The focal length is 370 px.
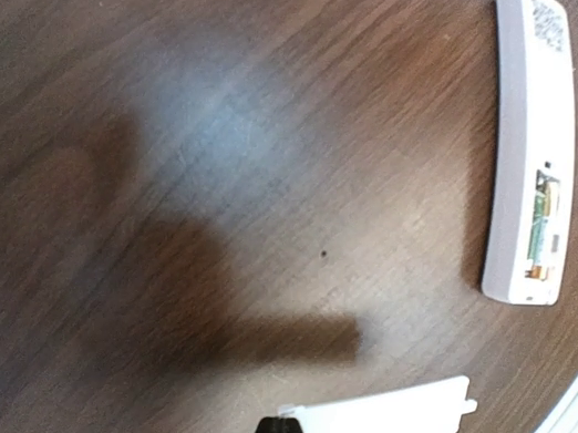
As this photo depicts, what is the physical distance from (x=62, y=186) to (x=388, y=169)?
0.12 metres

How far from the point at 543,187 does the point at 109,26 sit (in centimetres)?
18.0

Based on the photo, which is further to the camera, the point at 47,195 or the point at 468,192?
the point at 468,192

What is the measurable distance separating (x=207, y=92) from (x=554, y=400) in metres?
0.25

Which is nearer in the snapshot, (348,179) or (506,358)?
(348,179)

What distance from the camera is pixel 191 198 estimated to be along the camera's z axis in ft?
0.40

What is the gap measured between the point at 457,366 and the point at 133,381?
5.45 inches

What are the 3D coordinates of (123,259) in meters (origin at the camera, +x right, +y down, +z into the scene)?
(-0.056, 0.014, 0.116)

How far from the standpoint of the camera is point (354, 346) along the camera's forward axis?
137 millimetres

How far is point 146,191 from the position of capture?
0.12 m

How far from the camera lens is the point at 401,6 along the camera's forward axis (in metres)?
0.14

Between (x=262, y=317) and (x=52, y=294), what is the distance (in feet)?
0.25

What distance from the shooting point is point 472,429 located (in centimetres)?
15.6

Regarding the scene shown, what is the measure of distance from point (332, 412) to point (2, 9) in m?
0.18

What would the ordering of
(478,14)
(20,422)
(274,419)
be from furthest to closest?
(478,14)
(20,422)
(274,419)

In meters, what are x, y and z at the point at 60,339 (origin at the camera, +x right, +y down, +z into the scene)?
(-0.082, 0.043, 0.111)

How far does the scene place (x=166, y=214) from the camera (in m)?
0.12

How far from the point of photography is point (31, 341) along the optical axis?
4.26 inches

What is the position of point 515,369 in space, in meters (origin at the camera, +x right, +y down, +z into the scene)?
(0.120, 0.078, 0.160)

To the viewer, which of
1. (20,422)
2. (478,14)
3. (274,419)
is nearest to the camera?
(274,419)

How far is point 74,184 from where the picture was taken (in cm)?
11.1

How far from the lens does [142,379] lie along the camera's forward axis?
0.389ft

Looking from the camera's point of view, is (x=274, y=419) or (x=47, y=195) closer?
(x=274, y=419)
